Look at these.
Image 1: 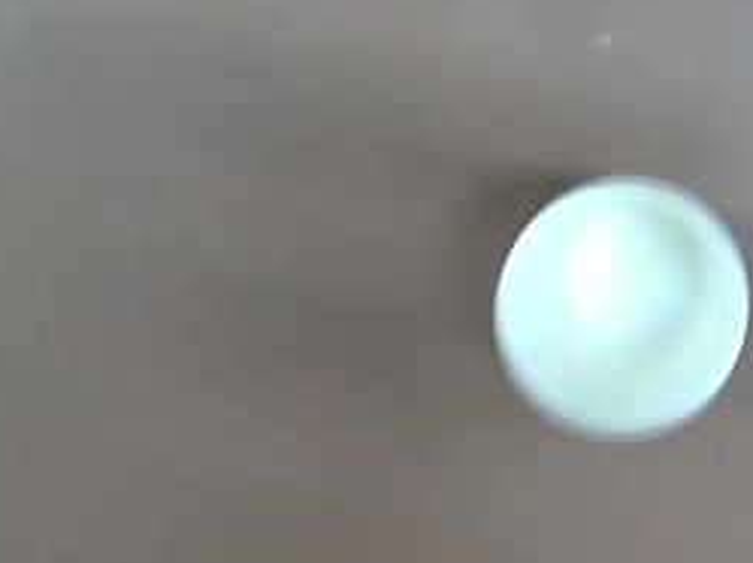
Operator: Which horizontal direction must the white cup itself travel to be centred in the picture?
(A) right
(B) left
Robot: (B) left
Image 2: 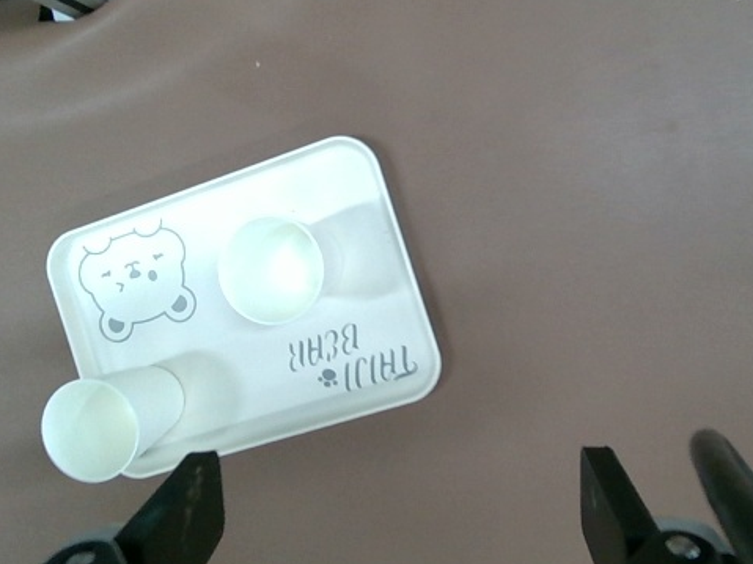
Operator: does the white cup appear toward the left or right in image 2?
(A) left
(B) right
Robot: (A) left
